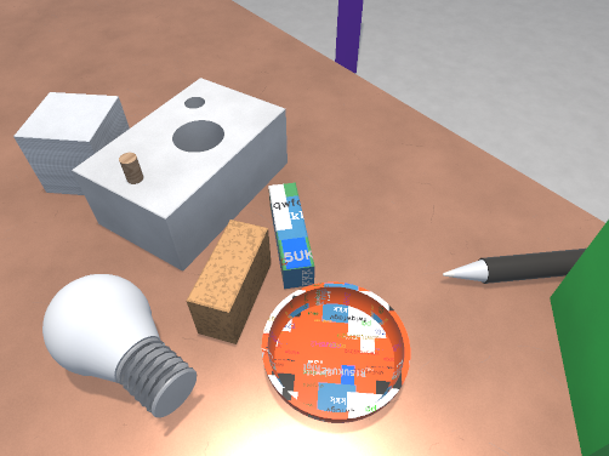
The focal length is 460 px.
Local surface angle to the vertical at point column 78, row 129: 90 deg
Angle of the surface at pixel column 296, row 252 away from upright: 90 deg
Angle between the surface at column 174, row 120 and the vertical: 89 deg
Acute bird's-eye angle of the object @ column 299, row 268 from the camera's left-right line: 80 deg
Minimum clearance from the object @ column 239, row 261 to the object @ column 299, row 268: 0.005 metres
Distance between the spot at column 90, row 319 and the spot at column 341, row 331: 0.123 metres
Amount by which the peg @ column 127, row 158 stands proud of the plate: 0.015 metres
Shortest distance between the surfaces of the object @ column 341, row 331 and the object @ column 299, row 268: 0.010 metres
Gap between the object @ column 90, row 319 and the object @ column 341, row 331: 0.031 metres
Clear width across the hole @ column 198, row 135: 0.032 metres
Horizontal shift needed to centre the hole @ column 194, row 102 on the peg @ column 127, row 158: 0.078 metres
